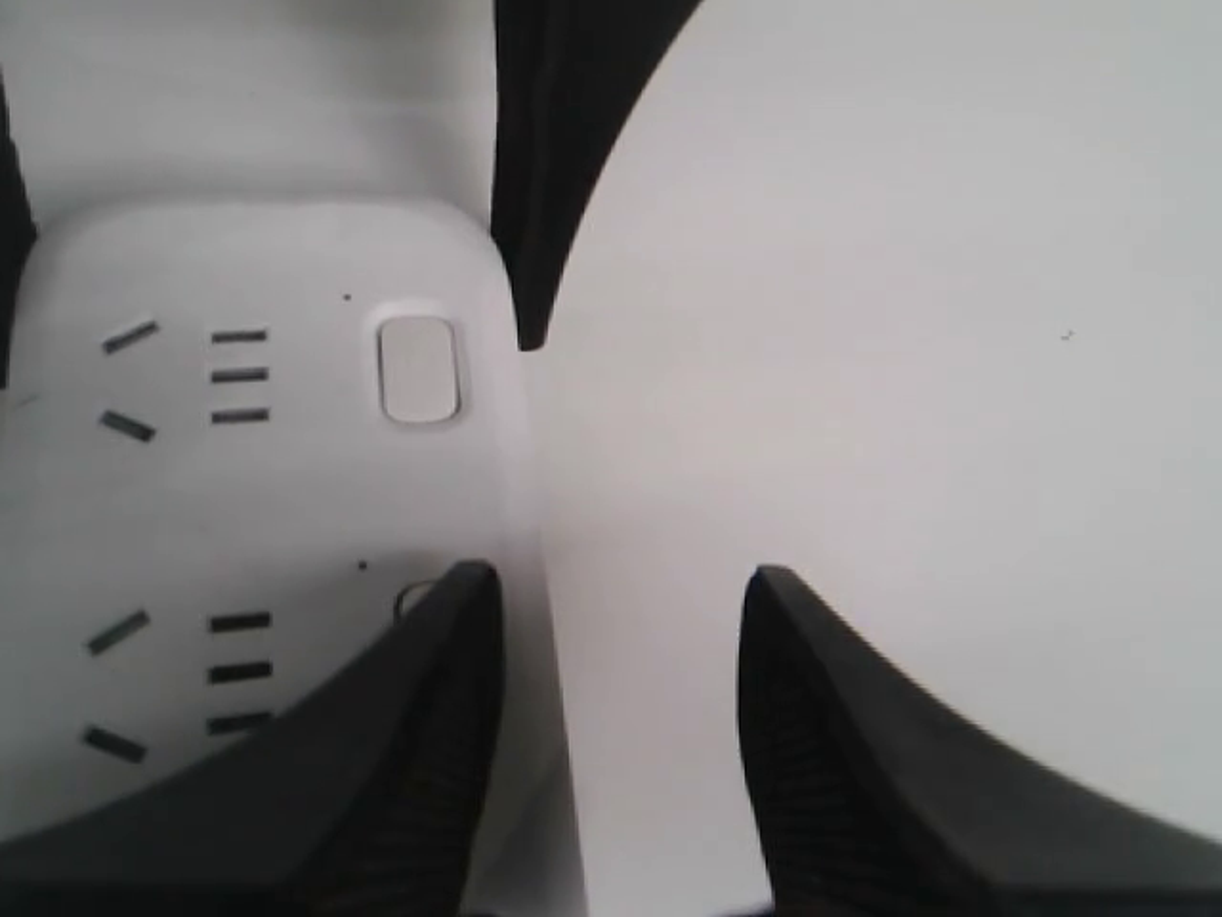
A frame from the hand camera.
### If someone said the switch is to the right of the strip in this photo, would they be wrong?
No.

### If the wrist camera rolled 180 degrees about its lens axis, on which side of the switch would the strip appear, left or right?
Right.

